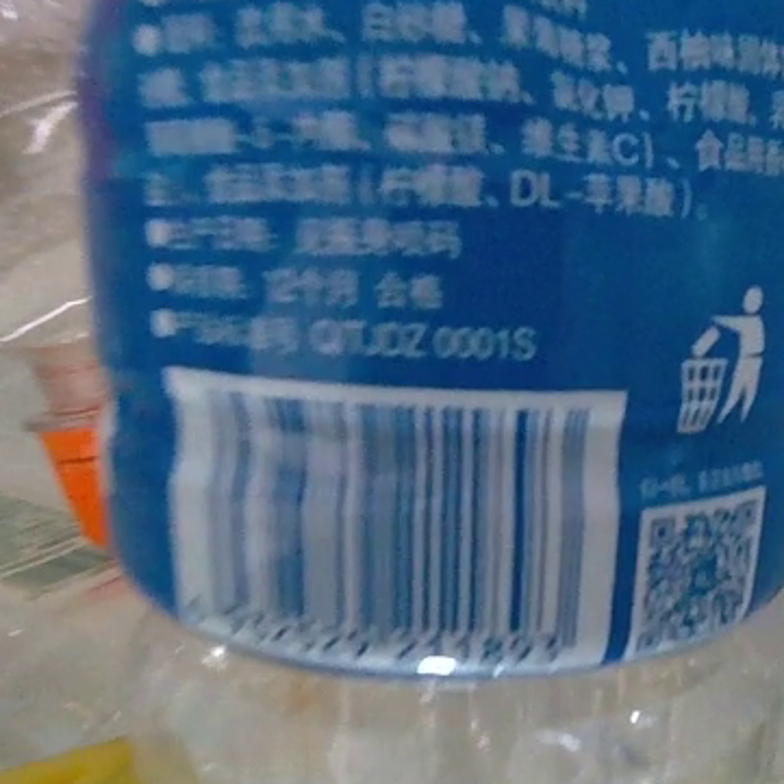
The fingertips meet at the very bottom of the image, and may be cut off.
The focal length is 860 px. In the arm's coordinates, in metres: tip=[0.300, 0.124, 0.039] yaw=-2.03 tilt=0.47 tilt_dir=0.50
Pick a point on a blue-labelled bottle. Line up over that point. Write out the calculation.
Blue-labelled bottle: at (470, 298)
Going straight down, the gripper lands at: (613, 665)
Error right in the picture: about 0.009 m, after correcting for the viewing angle (in raw pixels, the point is left of the landing spot)
Error up in the picture: about 0.051 m
Picture right, in the arm's axes = (cos(yaw), sin(yaw)) = (cos(-2.03), sin(-2.03)) = (-0.443, -0.896)
Picture up, in the arm's axes = (-sin(yaw), cos(yaw)) = (0.896, -0.443)
Move = error right * picture right + error up * picture up = 0.009 * (-0.443, -0.896) + 0.051 * (0.896, -0.443) = (0.042, -0.031) m
Goal = tip + move = (0.300, 0.124) + (0.042, -0.031) = (0.342, 0.093) m
Length of the move = sqrt(0.042^2 + (-0.031)^2) = 0.052 m
Lined up already (within 0.02 m)? 0.052 >= 0.02, so no
